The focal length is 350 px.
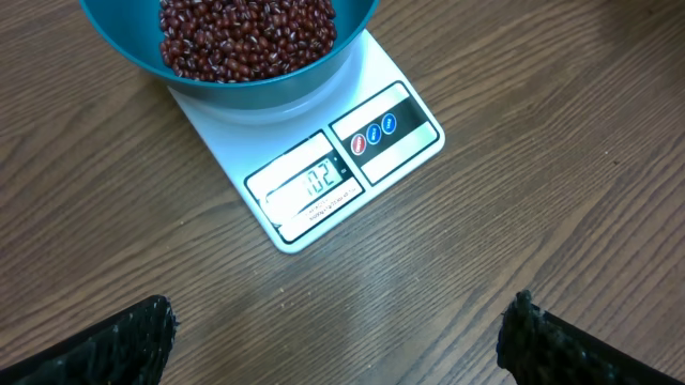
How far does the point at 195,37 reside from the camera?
0.228 meters

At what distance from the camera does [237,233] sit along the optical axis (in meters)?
0.252

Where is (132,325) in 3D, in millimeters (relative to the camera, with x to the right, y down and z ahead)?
(-48, 30, 78)

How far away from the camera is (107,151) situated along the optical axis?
10.18 inches

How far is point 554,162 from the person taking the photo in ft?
0.935

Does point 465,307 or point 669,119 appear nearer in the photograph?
point 465,307

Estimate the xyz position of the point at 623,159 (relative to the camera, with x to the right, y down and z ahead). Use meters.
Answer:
(0.235, -0.029, 0.290)

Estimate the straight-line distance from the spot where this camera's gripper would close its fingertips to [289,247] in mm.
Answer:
148

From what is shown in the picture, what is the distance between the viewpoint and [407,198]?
26.8 centimetres

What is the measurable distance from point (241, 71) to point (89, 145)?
0.137 metres

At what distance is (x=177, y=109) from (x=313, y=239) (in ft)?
0.487

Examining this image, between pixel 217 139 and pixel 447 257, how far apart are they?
0.188 meters

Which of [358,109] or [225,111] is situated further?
[358,109]

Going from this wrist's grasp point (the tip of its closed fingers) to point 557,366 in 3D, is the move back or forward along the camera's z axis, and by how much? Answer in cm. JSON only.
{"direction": "back", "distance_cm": 2.0}

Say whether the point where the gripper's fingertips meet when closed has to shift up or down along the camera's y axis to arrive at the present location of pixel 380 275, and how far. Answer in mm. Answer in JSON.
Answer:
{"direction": "down", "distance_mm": 26}

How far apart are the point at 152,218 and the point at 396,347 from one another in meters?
0.197

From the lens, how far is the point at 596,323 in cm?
25.9

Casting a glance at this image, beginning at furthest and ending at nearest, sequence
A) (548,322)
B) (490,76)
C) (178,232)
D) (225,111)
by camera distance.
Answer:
(490,76)
(178,232)
(225,111)
(548,322)

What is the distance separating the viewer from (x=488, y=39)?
0.306 meters

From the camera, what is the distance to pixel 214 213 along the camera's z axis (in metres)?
0.254

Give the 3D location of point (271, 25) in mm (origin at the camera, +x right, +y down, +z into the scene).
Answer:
(-49, -113, 232)

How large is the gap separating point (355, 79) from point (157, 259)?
194 mm

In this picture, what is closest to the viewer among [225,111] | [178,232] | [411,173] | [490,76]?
[225,111]

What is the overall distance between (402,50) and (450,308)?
21.3 centimetres

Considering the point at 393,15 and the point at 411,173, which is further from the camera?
the point at 393,15

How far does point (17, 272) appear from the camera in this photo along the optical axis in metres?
0.235

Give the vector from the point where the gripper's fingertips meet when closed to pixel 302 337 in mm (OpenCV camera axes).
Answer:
(-28, 66, 145)
